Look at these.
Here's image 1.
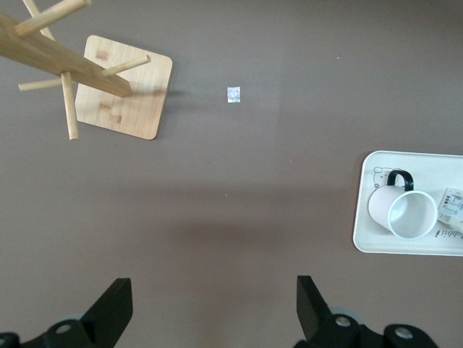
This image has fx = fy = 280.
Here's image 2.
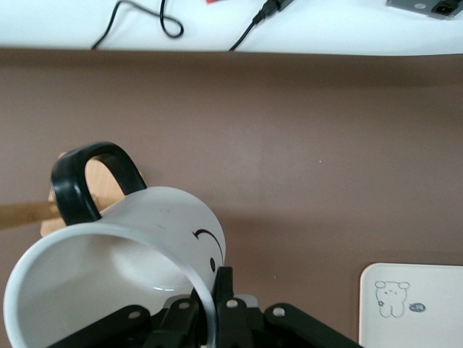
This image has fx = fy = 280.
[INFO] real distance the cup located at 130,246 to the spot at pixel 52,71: 48.7 cm
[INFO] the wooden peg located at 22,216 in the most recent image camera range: 32.6 cm
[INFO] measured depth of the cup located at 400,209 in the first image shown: 59.8 cm
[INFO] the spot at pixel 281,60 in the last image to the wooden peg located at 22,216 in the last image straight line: 46.0 cm
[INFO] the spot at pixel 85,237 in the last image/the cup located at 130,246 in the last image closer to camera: The spot at pixel 85,237 in the last image
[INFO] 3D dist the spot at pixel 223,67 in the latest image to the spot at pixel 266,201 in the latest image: 25.7 cm
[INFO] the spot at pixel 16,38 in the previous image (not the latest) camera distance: 23.3 cm
